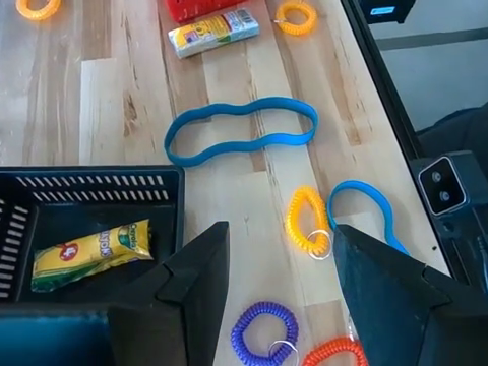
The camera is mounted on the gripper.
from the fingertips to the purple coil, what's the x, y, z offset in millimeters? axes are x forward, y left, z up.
[156, 2, -80]
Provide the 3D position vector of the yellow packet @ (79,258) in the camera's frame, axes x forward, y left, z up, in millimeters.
[252, 133, -56]
